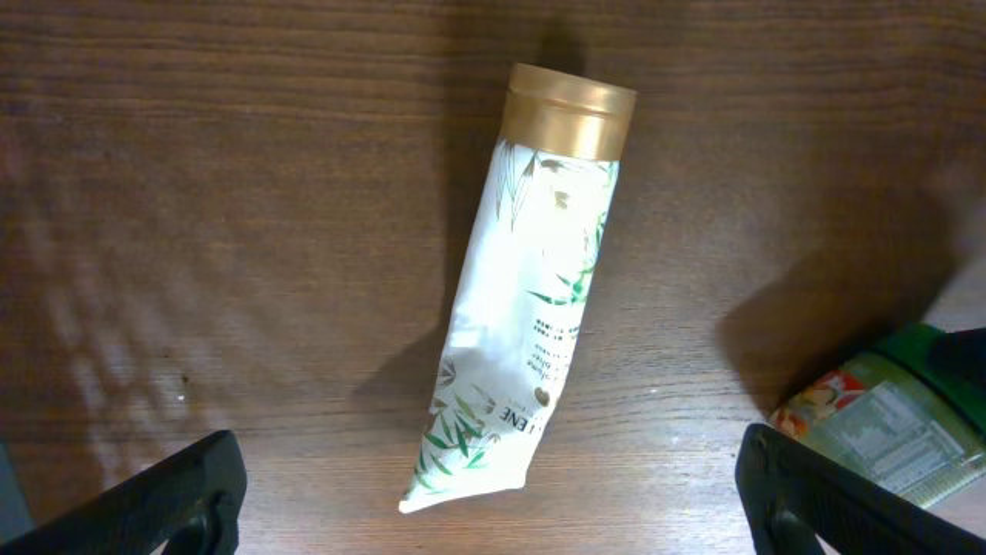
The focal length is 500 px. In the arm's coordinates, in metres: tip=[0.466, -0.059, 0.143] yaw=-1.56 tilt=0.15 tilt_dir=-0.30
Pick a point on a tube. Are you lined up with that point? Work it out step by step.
Tube: pixel (532, 255)
Spot straight below the gripper: (479, 267)
Error right in the picture ≈ 0.020 m
Error up in the picture ≈ 0.010 m
Picture right, in the arm's axes = (cos(yaw), sin(yaw)) = (cos(-1.56), sin(-1.56)) = (0.011, -1.000)
Picture up, in the arm's axes = (-sin(yaw), cos(yaw)) = (1.000, 0.011)
Move = error right * picture right + error up * picture up = 0.020 * (0.011, -1.000) + 0.010 * (1.000, 0.011) = (0.010, -0.020) m
Goal = tip + move = (0.466, -0.059) + (0.010, -0.020) = (0.476, -0.079) m
Distance to move = sqrt(0.010^2 + (-0.020)^2) = 0.022 m
Lined up (within 0.02 m)? 0.022 >= 0.02, so no
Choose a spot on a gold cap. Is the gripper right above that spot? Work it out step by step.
Gold cap: pixel (566, 113)
Spot straight below the gripper: (479, 267)
Error right in the picture ≈ 0.029 m
Error up in the picture ≈ 0.062 m
Picture right, in the arm's axes = (cos(yaw), sin(yaw)) = (cos(-1.56), sin(-1.56)) = (0.011, -1.000)
Picture up, in the arm's axes = (-sin(yaw), cos(yaw)) = (1.000, 0.011)
Move = error right * picture right + error up * picture up = 0.029 * (0.011, -1.000) + 0.062 * (1.000, 0.011) = (0.062, -0.028) m
Goal = tip + move = (0.466, -0.059) + (0.062, -0.028) = (0.528, -0.087) m
Distance to move = sqrt(0.062^2 + (-0.028)^2) = 0.068 m
Lined up (within 0.02 m)? 0.068 >= 0.02, so no
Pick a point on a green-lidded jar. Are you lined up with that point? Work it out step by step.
Green-lidded jar: pixel (888, 415)
Spot straight below the gripper: (479, 267)
Error right in the picture ≈ 0.181 m
Error up in the picture ≈ -0.064 m
Picture right, in the arm's axes = (cos(yaw), sin(yaw)) = (cos(-1.56), sin(-1.56)) = (0.011, -1.000)
Picture up, in the arm's axes = (-sin(yaw), cos(yaw)) = (1.000, 0.011)
Move = error right * picture right + error up * picture up = 0.181 * (0.011, -1.000) + (-0.064) * (1.000, 0.011) = (-0.062, -0.182) m
Goal = tip + move = (0.466, -0.059) + (-0.062, -0.182) = (0.404, -0.241) m
Distance to move = sqrt((-0.062)^2 + (-0.182)^2) = 0.192 m
Lined up (within 0.02 m)? 0.192 >= 0.02, so no
